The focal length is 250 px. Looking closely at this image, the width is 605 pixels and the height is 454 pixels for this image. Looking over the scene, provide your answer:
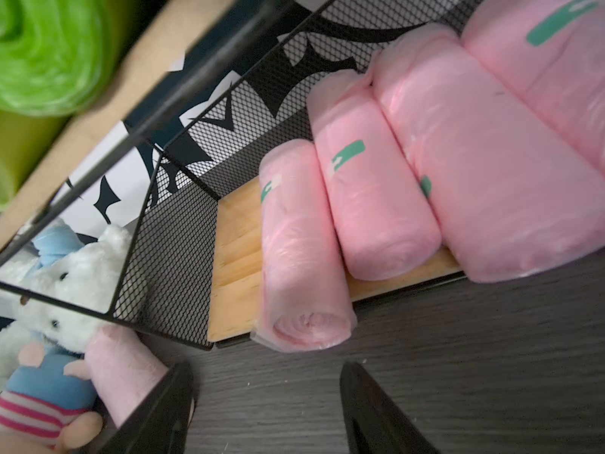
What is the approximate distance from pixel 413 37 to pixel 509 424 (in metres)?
0.190

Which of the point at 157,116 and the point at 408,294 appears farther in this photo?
the point at 408,294

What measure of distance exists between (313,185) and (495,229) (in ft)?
0.302

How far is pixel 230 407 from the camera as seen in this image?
18.1cm

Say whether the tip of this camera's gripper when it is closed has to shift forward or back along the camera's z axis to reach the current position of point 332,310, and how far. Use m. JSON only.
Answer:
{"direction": "forward", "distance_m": 0.027}

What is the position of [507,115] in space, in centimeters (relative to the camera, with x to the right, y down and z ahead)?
(8.5, -4.4, 12.0)

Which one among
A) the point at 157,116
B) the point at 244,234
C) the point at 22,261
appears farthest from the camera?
the point at 22,261

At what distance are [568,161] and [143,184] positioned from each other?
50.6cm

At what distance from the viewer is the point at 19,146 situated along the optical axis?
0.072m

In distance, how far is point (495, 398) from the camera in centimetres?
12.4

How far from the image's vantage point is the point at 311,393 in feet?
0.524

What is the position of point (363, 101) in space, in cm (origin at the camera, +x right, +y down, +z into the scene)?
(3.8, -7.5, 16.9)

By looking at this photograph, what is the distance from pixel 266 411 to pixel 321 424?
4.1 centimetres

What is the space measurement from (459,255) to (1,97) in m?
0.155

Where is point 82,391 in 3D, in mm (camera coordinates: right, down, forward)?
(-230, 161, 238)

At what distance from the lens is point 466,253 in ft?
0.380

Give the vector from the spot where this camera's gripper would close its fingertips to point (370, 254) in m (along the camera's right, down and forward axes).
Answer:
(0.044, -0.039, 0.035)

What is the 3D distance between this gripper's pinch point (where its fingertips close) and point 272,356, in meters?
0.098

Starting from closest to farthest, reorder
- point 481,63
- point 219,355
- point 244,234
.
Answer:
point 481,63 < point 219,355 < point 244,234

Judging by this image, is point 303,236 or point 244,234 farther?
point 244,234

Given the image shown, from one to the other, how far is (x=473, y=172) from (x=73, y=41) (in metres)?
0.136

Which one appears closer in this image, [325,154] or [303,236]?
[303,236]

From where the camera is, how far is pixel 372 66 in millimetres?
180

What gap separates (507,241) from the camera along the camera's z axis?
0.105 m

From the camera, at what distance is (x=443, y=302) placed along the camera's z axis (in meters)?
0.150

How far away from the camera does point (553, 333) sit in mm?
125

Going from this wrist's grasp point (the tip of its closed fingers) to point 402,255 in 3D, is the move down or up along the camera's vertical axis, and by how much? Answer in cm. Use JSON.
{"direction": "up", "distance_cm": 3.9}
